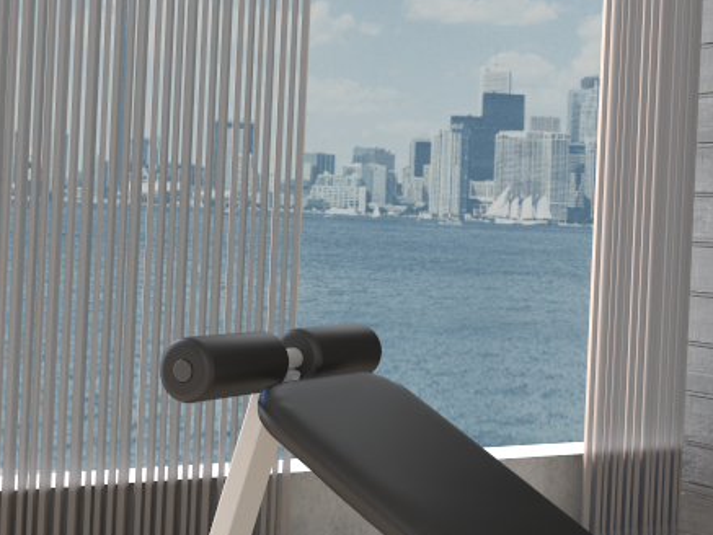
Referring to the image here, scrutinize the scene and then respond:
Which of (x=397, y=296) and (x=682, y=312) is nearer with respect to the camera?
(x=682, y=312)

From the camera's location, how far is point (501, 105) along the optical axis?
32.7 m

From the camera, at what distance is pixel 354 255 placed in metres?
32.8

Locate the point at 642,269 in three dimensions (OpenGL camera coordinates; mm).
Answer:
(830, -8, -4156)

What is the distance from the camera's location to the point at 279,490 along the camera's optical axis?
3695 mm

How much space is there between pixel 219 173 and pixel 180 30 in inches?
13.7

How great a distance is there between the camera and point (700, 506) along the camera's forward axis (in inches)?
141

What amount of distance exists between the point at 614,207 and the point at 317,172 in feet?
94.6

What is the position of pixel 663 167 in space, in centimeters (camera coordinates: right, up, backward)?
(90, 29, -418)

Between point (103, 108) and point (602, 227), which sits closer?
point (103, 108)

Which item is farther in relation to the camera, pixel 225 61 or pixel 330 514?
pixel 330 514

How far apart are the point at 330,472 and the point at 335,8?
31.5 metres

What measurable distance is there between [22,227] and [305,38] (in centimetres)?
83

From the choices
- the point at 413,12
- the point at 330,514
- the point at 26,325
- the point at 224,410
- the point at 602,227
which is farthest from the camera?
the point at 413,12

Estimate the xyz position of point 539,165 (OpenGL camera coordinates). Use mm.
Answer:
(4164, 2324, -32716)

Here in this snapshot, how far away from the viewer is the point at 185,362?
1.82 m

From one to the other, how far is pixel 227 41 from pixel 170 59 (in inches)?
5.7

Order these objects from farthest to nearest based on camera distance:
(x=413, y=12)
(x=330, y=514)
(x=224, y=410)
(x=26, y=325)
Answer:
1. (x=413, y=12)
2. (x=330, y=514)
3. (x=224, y=410)
4. (x=26, y=325)

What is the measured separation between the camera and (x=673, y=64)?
13.6 feet

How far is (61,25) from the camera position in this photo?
3290 mm

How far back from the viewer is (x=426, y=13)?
3265 cm

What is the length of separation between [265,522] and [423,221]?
29.3 metres

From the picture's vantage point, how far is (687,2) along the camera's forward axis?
164 inches
